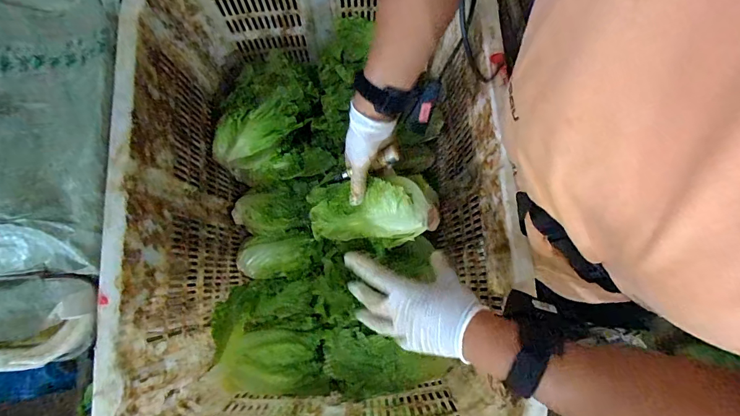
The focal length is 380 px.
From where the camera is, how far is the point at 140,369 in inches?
16.85

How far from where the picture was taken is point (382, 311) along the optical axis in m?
0.413

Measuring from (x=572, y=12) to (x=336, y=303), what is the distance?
1.579ft

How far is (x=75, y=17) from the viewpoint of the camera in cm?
47.5

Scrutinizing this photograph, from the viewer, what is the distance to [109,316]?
0.404m

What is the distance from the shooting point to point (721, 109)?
16.0 cm

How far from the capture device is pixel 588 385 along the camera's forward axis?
0.296 meters

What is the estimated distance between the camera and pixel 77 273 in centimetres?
41.3

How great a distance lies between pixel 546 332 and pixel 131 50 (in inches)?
21.46

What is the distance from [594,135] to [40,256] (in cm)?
54.8

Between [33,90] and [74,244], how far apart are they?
8.55 inches

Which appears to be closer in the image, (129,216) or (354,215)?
(129,216)

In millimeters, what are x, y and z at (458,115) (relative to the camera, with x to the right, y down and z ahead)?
(142, -149, 611)

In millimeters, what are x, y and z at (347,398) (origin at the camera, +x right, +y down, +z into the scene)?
(-33, 282, 560)

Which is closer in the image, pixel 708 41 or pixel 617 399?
pixel 708 41

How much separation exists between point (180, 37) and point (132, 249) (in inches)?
12.61

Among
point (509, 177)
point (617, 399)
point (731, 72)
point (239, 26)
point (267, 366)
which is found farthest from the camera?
point (239, 26)

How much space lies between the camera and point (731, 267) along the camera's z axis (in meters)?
0.185

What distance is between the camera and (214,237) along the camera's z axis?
64.9 cm

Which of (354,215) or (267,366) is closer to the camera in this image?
(354,215)

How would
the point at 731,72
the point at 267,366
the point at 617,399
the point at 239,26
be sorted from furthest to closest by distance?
the point at 239,26
the point at 267,366
the point at 617,399
the point at 731,72

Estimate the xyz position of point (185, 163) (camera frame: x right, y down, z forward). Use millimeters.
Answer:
(-280, -68, 575)

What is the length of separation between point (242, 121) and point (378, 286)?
378mm
